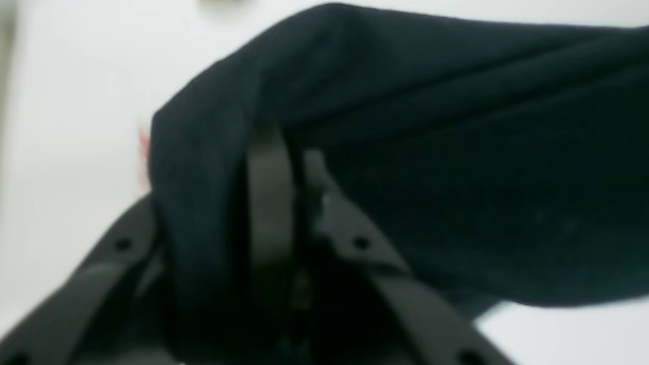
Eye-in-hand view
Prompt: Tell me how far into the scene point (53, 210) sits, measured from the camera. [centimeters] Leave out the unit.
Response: 41.3

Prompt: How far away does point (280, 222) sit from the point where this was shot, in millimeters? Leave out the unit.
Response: 97

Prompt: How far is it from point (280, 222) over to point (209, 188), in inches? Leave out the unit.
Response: 0.6

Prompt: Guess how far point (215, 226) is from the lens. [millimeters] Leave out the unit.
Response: 97

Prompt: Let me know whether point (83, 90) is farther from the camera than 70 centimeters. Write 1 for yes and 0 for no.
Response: 0

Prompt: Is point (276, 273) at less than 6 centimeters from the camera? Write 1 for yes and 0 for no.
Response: 0

